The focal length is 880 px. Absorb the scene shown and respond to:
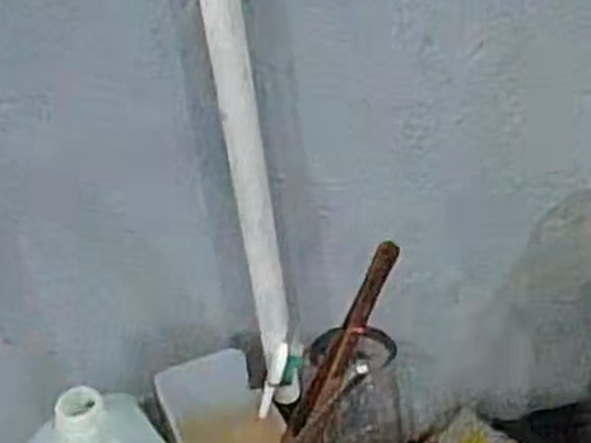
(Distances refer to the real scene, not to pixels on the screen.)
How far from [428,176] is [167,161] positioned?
0.17 metres

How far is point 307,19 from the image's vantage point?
48.0 centimetres

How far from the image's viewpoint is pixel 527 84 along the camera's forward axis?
545 millimetres

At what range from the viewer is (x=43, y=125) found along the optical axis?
49.5 cm

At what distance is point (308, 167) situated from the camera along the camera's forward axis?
1.751 feet

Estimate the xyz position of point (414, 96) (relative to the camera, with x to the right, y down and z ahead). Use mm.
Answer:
(71, -75, 529)

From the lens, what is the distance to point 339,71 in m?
0.50

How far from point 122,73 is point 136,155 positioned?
5.2cm

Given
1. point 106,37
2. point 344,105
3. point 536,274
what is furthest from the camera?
point 536,274

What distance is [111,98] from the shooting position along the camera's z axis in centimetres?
49.4

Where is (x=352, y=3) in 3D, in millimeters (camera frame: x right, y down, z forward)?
(31, -117, 481)

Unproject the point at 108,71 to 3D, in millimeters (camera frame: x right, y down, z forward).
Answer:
(-100, -80, 482)

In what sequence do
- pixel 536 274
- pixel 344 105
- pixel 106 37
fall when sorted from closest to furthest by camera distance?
pixel 106 37
pixel 344 105
pixel 536 274

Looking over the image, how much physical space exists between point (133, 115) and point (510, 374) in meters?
0.36

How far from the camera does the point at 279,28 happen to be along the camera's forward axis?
479 millimetres

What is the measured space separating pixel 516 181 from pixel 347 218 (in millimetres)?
116

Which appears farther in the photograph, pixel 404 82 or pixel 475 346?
pixel 475 346

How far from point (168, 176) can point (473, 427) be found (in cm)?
28.9

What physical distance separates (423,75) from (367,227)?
11.2 centimetres

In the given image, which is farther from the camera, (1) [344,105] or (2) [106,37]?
(1) [344,105]

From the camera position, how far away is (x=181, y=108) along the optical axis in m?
0.50

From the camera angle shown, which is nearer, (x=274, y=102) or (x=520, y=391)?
(x=274, y=102)

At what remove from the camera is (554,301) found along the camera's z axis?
636 mm
